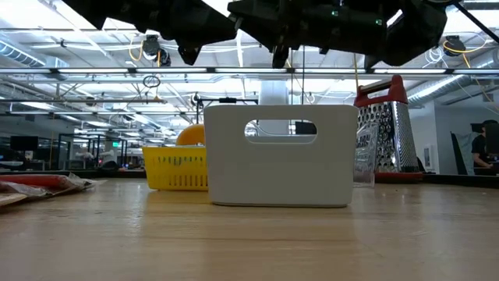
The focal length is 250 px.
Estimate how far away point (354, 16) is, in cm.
32.5
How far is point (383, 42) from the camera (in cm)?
33.4
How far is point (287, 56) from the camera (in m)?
0.398
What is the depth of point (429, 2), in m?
0.339
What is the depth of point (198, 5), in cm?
32.9
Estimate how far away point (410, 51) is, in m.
0.334
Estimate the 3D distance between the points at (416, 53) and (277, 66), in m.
0.193
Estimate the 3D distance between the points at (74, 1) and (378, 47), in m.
0.429
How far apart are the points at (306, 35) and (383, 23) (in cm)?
9.7
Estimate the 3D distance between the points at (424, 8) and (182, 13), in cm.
30.2
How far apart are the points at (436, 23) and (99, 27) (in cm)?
46.1
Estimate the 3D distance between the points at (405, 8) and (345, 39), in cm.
7.9
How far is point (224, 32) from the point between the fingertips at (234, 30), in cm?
1.6
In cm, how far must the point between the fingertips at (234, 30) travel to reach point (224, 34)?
1.7
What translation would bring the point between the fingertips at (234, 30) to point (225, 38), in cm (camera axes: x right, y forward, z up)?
-1.2, 0.9, -0.7
